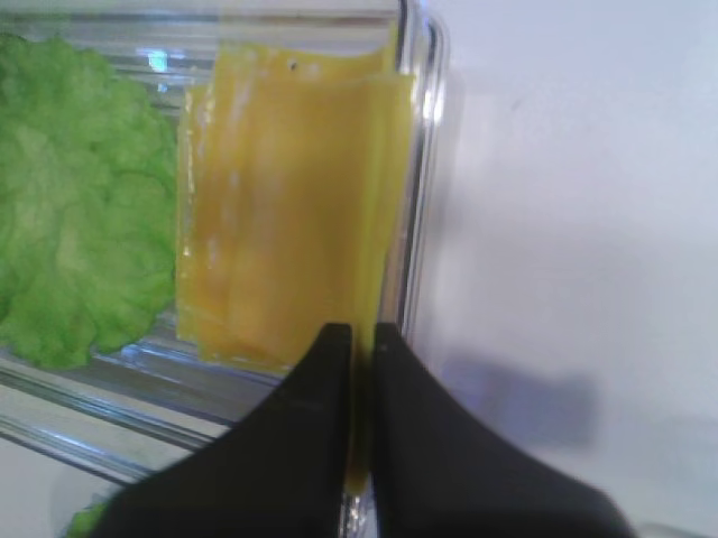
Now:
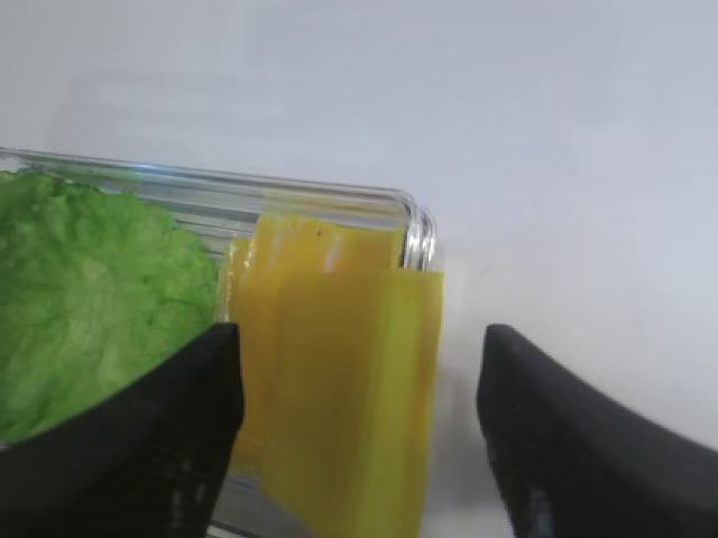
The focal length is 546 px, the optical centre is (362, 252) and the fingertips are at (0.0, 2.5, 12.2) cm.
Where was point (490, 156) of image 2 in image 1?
out of view
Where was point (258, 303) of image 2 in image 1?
[226, 167]
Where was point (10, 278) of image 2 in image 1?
out of view
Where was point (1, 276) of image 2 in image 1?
out of view
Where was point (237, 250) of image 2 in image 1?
[194, 100]
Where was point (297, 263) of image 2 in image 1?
[268, 113]
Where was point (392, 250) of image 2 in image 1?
[382, 68]
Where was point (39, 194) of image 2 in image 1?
out of view
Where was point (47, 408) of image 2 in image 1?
[11, 302]
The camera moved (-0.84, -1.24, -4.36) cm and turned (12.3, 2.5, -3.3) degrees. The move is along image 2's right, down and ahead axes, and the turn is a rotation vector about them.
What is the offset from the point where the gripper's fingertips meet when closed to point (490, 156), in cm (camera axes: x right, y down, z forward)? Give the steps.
Match in image 1: out of view, so can't triangulate
Estimated depth ~ 22.8 cm
Right of the camera = (x - centre x) * depth / focal length = (490 - 362) * 22.8 / 546 = 5.3 cm
Down from the camera = (y - centre y) * depth / focal length = (156 - 252) * 22.8 / 546 = -4.0 cm
From the fingertips = (right, down, depth) - fingertips = (5.3, -4.0, 22.8) - (0.0, 2.5, 12.2) = (5.3, -6.5, 10.6) cm
Between the fingers? no
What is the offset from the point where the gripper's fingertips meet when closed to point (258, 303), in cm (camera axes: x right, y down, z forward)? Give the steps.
Match in image 1: (226, 167)
Lens distortion: small
Corrected for the turn = (226, 167) rotated by (-12.3, -2.5, 3.3) degrees = (204, 276)
Parallax in x = 204 - 258 = -54 px
Pixels from centre = 204 - 362 = -158 px
Depth = (focal length * move right - pixels from centre * move ahead) / parallax = (546 * (-0.84) - (-158) * (-4.36)) / (-54) = (-458.64 - 688.88) / (-54) = -1147.52 / (-54) = 21.3 cm
Right of the camera = (x - centre x) * depth / focal length = (258 - 362) * 21.3 / 546 = -4.1 cm
Down from the camera = (y - centre y) * depth / focal length = (303 - 252) * 21.3 / 546 = 2.0 cm
From the fingertips = (right, down, depth) - fingertips = (-4.1, 2.0, 21.3) - (0.0, 2.5, 12.2) = (-4.1, -0.5, 9.1) cm
Between the fingers? no
